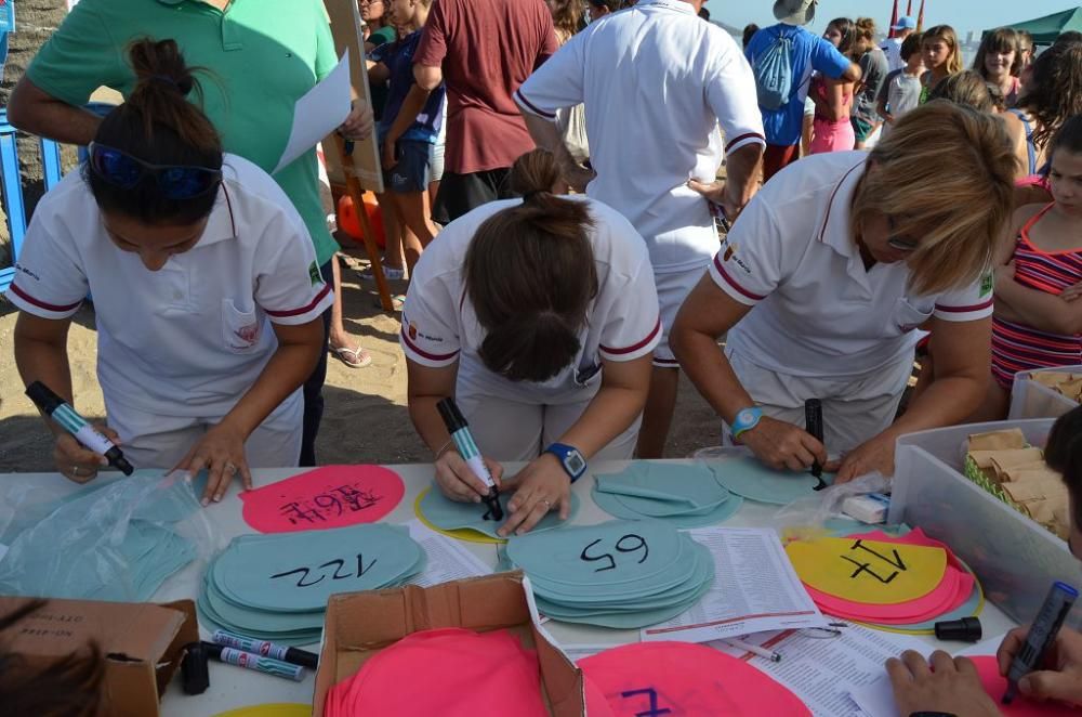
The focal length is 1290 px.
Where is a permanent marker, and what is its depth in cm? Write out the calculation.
Pixel: (1040, 635)
Endpoints: (1003, 703), (1069, 585)
Span in pixels = √((1069 - 1003)² + (703 - 585)²) = 135 px
Real span ≈ 12.4 cm
Depth = focal length × real span / span in pixels = 1290 × 12.4 / 135 = 118.5 cm
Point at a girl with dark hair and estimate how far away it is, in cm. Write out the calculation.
Pixel: (173, 290)
Endpoints: (131, 47), (215, 498)
Span in pixels = √((215 - 131)² + (498 - 47)²) = 459 px
Real span ≈ 55.1 cm
Depth = focal length × real span / span in pixels = 1290 × 55.1 / 459 = 154.9 cm
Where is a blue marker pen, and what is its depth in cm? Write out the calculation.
Pixel: (471, 454)
Endpoints: (444, 399), (502, 519)
Span in pixels = √((502 - 444)² + (519 - 399)²) = 133 px
Real span ≈ 15.4 cm
Depth = focal length × real span / span in pixels = 1290 × 15.4 / 133 = 149.4 cm
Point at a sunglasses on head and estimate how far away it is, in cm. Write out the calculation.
Pixel: (143, 170)
Endpoints: (88, 160), (216, 186)
Span in pixels = √((216 - 88)² + (186 - 160)²) = 131 px
Real span ≈ 14.0 cm
Depth = focal length × real span / span in pixels = 1290 × 14.0 / 131 = 137.9 cm
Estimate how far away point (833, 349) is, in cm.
174.0
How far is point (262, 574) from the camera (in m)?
1.34
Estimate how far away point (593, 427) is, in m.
1.59
